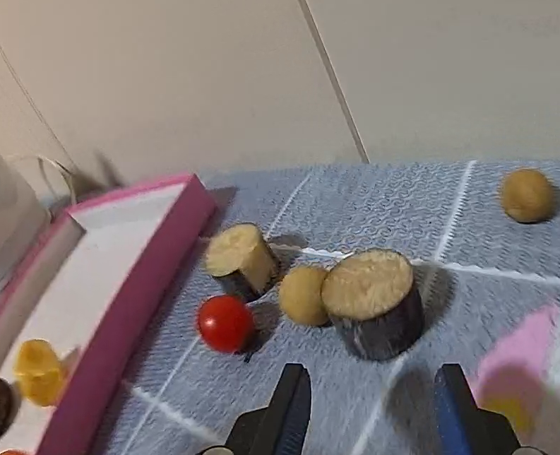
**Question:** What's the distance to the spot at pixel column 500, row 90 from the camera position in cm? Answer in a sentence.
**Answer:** The spot at pixel column 500, row 90 sits 19.5 cm from the camera.

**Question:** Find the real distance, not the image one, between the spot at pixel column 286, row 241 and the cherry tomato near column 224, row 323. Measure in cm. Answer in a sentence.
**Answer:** As the crow flies, the spot at pixel column 286, row 241 to the cherry tomato near column 224, row 323 is 7.1 cm.

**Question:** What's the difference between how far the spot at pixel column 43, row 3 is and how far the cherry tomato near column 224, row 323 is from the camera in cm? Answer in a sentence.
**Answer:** The spot at pixel column 43, row 3 is farther from the camera than the cherry tomato near column 224, row 323 by 13.7 cm.

